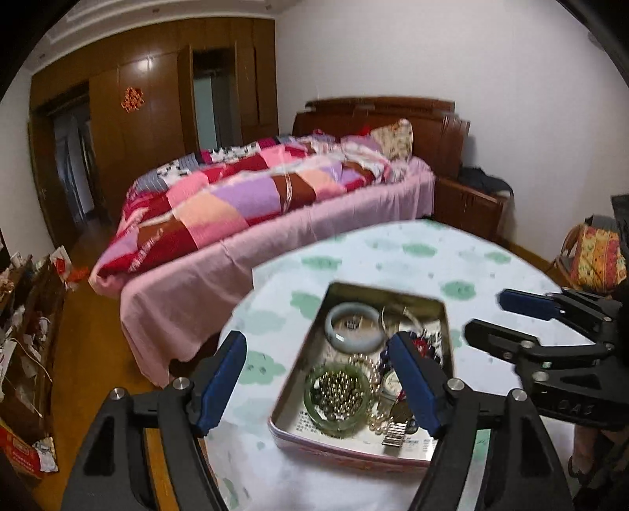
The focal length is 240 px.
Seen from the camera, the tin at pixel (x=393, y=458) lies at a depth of 0.12 m.
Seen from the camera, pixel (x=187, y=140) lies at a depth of 2.36 m.
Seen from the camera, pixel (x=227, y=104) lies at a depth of 2.63 m.
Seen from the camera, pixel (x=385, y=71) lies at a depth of 1.61 m.
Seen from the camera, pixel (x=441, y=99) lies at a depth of 1.39 m.
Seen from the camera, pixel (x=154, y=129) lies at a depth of 2.03 m.
